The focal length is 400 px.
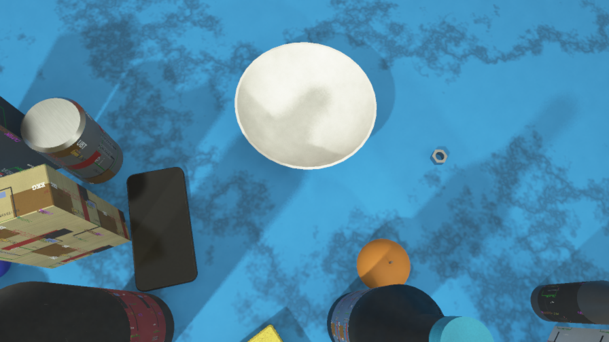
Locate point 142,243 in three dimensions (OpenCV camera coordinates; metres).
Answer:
(-0.203, 0.091, 0.503)

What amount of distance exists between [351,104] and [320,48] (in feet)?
0.293

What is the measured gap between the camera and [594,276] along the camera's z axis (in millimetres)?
539

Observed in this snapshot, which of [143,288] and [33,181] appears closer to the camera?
[33,181]

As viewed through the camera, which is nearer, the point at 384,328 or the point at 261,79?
the point at 384,328

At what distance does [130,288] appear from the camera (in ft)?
1.616

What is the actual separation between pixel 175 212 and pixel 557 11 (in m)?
0.697

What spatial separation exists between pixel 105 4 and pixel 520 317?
29.29 inches

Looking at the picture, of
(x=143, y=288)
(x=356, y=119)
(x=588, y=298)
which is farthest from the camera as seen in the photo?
(x=356, y=119)

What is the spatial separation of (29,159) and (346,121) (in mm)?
407

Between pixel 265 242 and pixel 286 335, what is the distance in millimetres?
116

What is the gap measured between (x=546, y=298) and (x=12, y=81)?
0.770 meters

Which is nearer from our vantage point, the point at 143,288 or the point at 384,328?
the point at 384,328

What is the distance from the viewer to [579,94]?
2.069 feet

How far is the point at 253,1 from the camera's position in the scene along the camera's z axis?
644mm

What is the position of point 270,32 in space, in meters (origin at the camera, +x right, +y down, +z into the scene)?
(-0.054, -0.216, 0.626)

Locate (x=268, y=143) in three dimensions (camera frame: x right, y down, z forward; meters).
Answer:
(-0.049, -0.038, 0.548)

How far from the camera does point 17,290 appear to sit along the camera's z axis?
0.259 m

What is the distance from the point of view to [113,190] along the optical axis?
1.738 ft

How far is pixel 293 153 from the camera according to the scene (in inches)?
21.78

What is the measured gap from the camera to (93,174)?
1.625 feet

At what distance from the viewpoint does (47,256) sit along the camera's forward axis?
1.450 ft

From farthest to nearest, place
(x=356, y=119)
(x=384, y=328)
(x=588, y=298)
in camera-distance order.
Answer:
(x=356, y=119)
(x=588, y=298)
(x=384, y=328)
